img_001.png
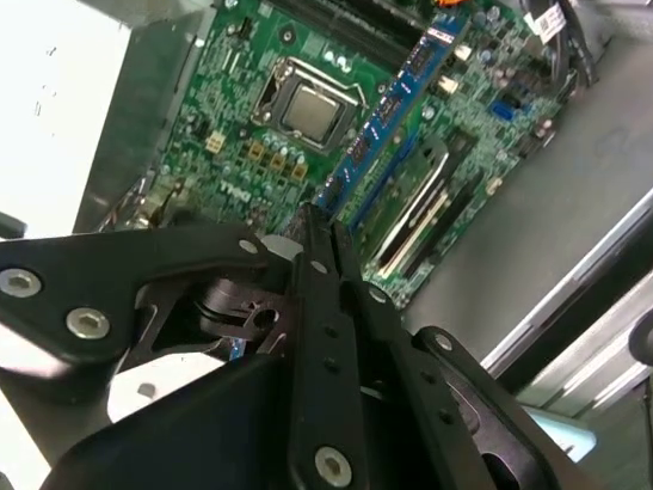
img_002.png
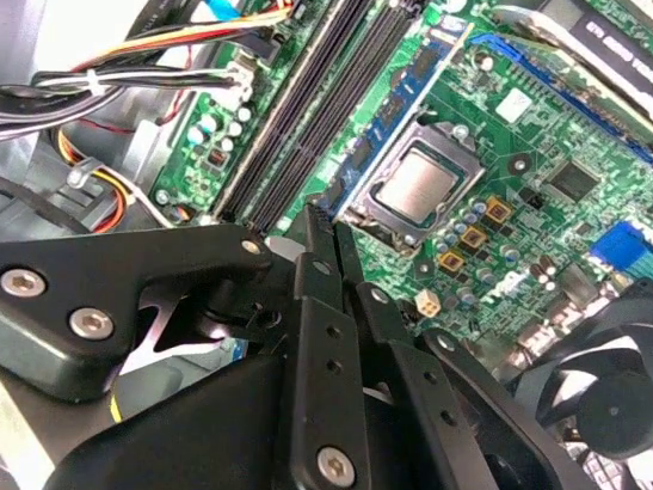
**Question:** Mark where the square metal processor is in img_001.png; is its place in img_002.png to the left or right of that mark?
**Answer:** right

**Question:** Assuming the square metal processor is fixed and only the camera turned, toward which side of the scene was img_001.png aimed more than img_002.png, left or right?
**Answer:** right

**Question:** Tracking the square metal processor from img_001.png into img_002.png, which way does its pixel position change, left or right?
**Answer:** right

